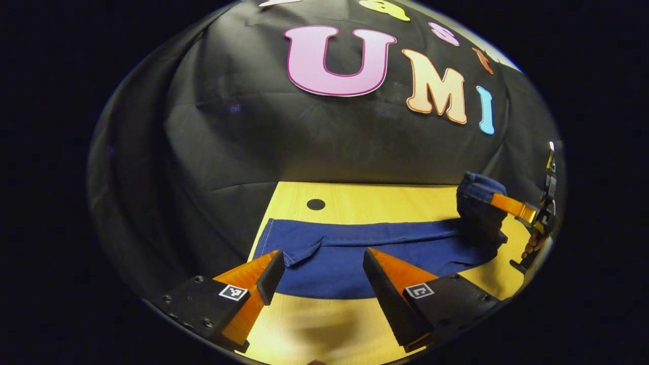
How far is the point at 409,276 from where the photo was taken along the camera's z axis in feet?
0.280

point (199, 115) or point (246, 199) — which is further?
point (246, 199)

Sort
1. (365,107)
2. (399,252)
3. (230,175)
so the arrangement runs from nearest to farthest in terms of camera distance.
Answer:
(399,252)
(365,107)
(230,175)

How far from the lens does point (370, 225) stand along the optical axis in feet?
1.198

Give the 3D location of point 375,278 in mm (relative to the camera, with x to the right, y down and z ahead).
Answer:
(39, 80, 101)

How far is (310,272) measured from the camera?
25.2 cm

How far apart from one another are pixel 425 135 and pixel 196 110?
29.87 inches

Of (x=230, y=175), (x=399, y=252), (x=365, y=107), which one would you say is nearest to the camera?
(x=399, y=252)

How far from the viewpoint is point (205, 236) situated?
0.493 metres

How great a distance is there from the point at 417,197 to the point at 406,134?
24.2 centimetres

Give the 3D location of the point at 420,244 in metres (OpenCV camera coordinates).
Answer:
(0.219, 0.151, 0.302)

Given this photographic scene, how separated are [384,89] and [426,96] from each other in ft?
0.477

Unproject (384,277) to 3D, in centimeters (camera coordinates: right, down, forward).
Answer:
(4.1, 7.1, 9.0)

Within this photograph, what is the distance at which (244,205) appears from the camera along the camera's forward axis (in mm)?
592

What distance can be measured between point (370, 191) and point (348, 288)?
0.359m

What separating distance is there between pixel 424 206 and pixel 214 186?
0.753 metres

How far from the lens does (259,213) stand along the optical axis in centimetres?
62.9

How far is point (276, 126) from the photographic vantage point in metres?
0.425

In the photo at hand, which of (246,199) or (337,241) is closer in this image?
(337,241)

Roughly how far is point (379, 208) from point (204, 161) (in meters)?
0.616

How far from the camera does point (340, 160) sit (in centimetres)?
49.7

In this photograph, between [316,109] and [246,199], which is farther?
[246,199]

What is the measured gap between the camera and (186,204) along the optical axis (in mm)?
413
